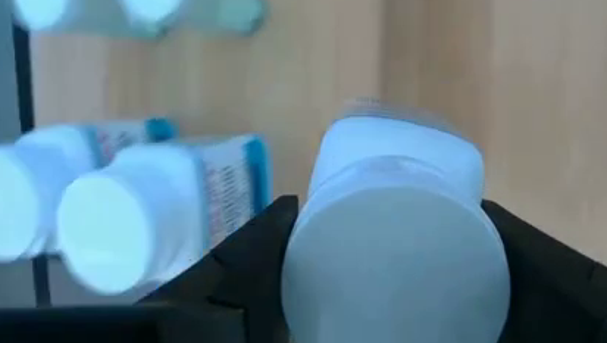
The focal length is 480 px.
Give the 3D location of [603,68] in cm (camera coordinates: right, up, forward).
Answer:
(19.3, 6.6, 28.5)

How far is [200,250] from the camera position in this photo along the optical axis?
175mm

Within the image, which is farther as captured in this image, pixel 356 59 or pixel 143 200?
pixel 356 59

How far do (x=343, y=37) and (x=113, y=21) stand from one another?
9.6cm

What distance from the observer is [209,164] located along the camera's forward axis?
7.05 inches

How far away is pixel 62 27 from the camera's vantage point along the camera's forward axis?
183mm

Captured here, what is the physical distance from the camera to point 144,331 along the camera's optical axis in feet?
0.135

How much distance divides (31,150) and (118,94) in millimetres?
80

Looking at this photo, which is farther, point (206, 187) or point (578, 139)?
point (578, 139)

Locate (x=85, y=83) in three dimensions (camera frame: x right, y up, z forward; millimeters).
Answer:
(-112, 46, 255)

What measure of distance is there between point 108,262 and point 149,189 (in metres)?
0.026

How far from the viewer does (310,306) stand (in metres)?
0.080

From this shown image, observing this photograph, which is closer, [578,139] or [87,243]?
[87,243]

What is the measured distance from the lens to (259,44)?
215 millimetres

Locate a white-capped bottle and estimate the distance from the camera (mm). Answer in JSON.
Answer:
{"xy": [397, 262], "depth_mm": 77}

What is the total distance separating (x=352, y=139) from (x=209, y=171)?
0.295ft

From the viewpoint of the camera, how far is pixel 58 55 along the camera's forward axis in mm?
259

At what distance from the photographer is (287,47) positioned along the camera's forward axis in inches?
8.25
